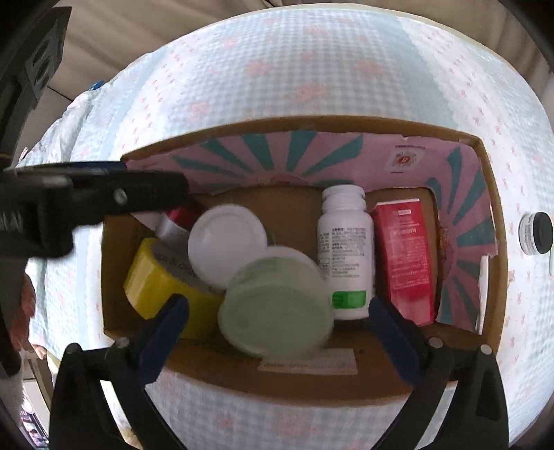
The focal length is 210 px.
more remote of the checked cloth and the pale green jar at (277, 305) ... checked cloth
